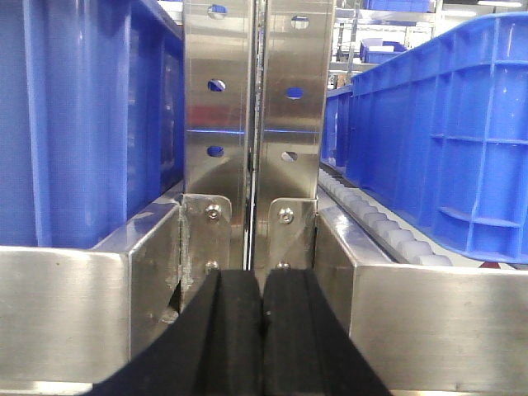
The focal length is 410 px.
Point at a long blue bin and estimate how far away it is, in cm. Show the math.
Pixel: (439, 139)
Edges: (436, 38), (436, 240)
Span in the image = 240 - 38 = 202 px
Actual span ≈ 16.0 cm
Distance = focal length × actual span / span in the image = 410 × 16.0 / 202 = 32.5 cm
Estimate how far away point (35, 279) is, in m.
0.20
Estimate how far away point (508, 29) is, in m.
0.25
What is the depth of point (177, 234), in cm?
30.9
